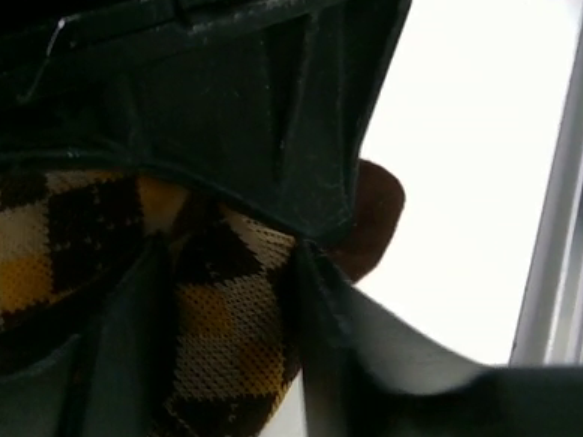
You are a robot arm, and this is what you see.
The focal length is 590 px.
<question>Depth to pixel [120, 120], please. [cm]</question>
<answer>9.3 centimetres or so.</answer>
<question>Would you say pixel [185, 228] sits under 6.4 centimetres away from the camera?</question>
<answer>no</answer>
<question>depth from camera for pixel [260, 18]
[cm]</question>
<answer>It's 9.4 centimetres away.</answer>
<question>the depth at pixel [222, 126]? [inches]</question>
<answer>I'd say 4.4 inches.</answer>
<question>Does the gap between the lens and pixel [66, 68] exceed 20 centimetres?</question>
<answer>no</answer>
